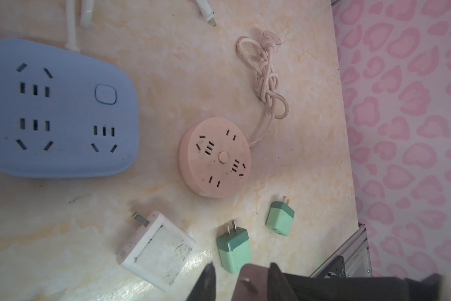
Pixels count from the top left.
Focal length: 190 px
up/down move to align with the white plug seen at (x=207, y=12) (tool frame) = Up 0.150 m
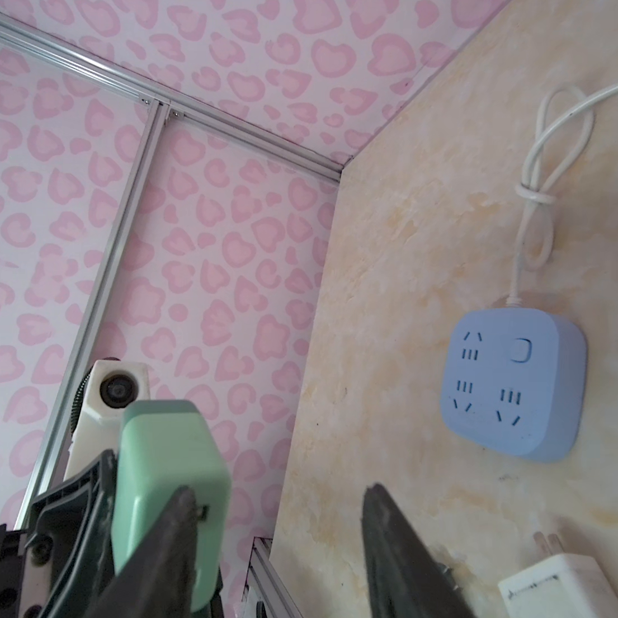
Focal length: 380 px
up/down move to align with the mint green blocky plastic adapter seen at (x=168, y=456) (tool frame) = Up 0.006 m
